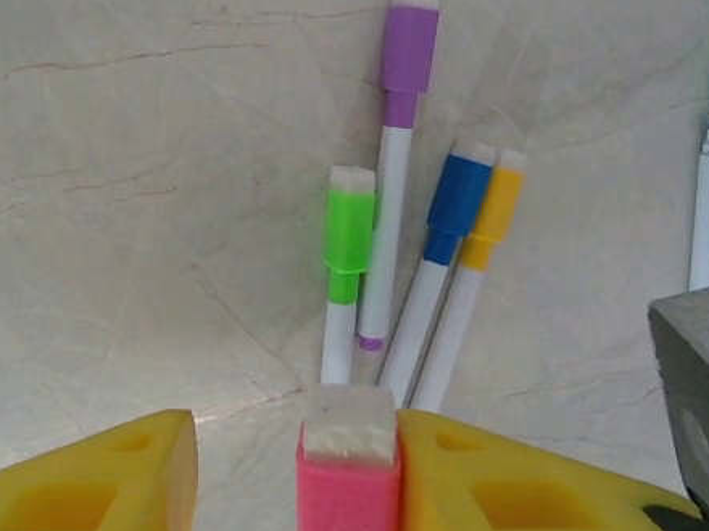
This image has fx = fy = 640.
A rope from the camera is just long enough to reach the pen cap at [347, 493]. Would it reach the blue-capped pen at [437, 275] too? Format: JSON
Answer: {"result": "no"}
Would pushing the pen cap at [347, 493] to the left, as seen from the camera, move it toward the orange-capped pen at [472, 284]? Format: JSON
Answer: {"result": "no"}
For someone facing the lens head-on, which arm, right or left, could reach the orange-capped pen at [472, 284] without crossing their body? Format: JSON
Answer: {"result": "left"}
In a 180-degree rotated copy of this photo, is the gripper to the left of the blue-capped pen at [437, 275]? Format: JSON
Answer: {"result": "no"}
